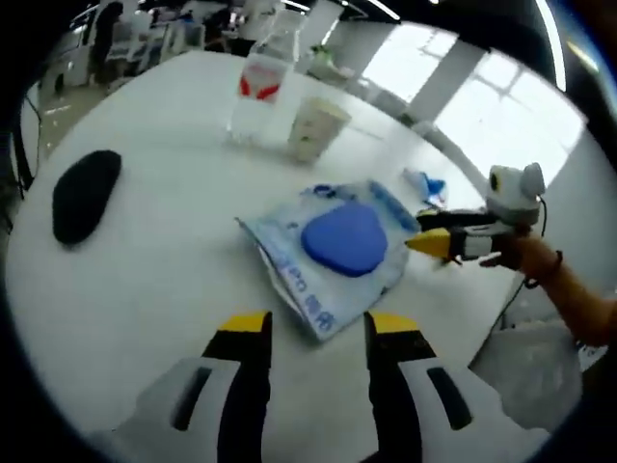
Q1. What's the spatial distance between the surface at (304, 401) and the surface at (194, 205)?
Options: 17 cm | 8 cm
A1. 17 cm

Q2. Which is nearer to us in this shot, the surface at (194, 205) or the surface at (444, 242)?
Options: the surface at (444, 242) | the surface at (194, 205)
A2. the surface at (194, 205)

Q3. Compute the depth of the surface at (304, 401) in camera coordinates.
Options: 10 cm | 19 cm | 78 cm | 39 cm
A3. 10 cm

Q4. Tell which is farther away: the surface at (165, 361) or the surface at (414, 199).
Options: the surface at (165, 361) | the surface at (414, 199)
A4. the surface at (414, 199)

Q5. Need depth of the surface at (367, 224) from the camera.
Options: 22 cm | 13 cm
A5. 22 cm

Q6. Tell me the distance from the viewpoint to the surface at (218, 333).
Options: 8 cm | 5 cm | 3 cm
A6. 8 cm

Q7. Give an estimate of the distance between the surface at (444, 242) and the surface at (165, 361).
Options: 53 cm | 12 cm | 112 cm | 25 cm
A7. 25 cm

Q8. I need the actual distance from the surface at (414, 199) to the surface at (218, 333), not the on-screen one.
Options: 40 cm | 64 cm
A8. 40 cm

